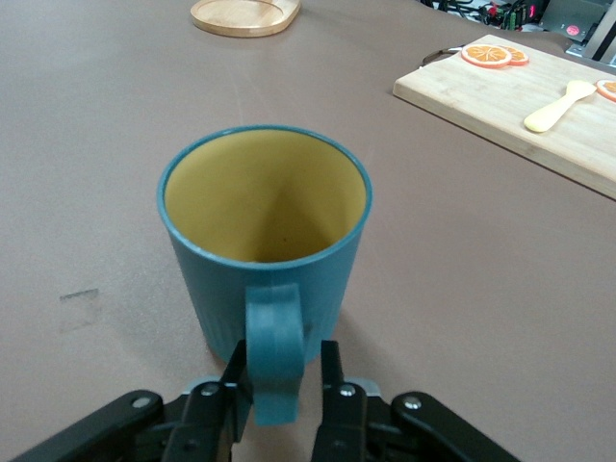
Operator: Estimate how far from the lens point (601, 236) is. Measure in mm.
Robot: Around 281 mm
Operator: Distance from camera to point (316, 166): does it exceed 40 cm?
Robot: No
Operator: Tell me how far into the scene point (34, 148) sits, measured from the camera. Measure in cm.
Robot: Around 30.1 cm
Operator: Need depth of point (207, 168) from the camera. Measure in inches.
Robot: Around 6.6 in
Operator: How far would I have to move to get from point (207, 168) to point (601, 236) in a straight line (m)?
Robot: Around 0.291 m
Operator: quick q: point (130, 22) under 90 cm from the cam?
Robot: Yes
